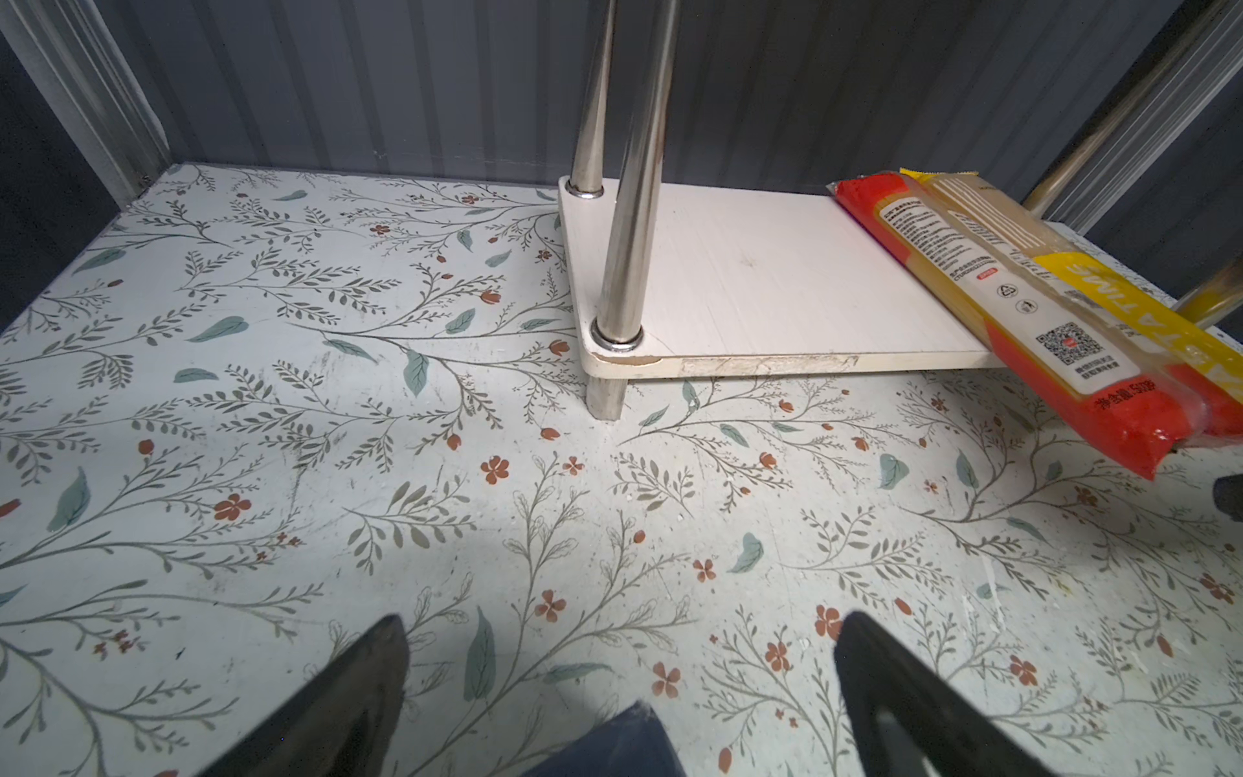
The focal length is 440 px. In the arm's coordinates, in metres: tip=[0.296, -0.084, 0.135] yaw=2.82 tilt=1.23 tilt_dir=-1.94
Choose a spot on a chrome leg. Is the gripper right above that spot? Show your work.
Chrome leg: pixel (584, 184)
Going straight down, the gripper lands at: (580, 737)
Gap right in the image ~ -0.021 m
Gap up in the image ~ 0.311 m
Image right, in the arm's axes = (cos(yaw), sin(yaw)) = (cos(2.82), sin(2.82)) = (-0.949, 0.316)
Image up, in the arm's axes = (-sin(yaw), cos(yaw)) = (-0.316, -0.949)
Move = gap right * image right + gap up * image up = -0.021 * (-0.949, 0.316) + 0.311 * (-0.316, -0.949) = (-0.078, -0.302) m
Target = tip + move = (0.296, -0.084) + (-0.078, -0.302) = (0.218, -0.386) m
Distance to move = sqrt((-0.078)**2 + (-0.302)**2) = 0.312 m
Lined up (within 0.02 m)? 0.312 >= 0.02, so no
